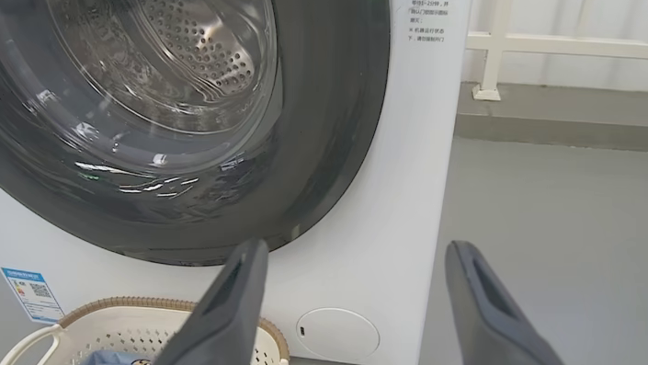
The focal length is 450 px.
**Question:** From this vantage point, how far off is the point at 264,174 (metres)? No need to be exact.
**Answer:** About 0.42 m.

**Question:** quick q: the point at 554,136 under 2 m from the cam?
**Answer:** yes

